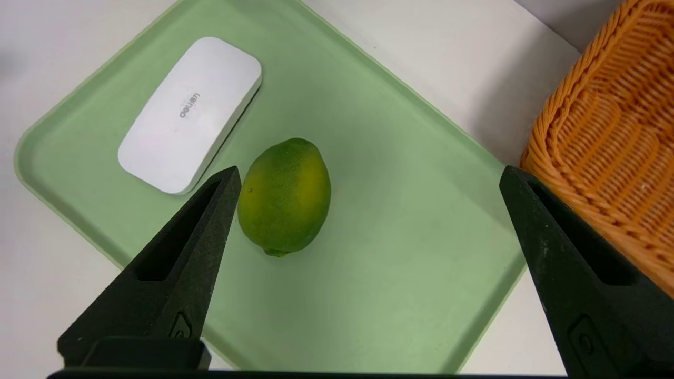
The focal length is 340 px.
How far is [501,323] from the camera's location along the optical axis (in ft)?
0.934

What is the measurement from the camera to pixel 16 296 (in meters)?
0.253

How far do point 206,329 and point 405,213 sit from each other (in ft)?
0.603

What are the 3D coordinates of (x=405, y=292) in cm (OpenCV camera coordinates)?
(5.4, 8.3, 28.0)

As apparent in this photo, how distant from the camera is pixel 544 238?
3.60 inches

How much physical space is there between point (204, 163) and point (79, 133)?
11.6 centimetres

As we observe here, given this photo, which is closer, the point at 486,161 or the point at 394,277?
the point at 394,277

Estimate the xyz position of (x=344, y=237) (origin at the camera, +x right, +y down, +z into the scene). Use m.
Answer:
(0.004, 0.037, 0.284)

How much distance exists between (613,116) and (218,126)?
36.5 cm

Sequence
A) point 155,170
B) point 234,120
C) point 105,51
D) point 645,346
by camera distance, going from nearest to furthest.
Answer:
point 645,346
point 155,170
point 234,120
point 105,51

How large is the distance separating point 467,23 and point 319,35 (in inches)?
6.02

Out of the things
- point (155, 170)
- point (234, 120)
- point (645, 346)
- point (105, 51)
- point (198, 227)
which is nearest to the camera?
point (645, 346)

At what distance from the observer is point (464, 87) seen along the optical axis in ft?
1.078

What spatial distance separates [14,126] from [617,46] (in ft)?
1.670

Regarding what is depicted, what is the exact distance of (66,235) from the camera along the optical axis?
0.871 ft

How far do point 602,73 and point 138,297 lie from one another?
1.308 feet

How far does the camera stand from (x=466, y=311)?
282mm

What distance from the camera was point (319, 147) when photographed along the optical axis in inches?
11.72

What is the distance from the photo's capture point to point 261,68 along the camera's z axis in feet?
1.010

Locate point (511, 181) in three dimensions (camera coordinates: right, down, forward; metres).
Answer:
(0.057, -0.003, 0.114)

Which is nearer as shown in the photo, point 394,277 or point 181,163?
point 181,163

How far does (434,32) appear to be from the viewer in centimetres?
33.9

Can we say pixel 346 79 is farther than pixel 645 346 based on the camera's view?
Yes
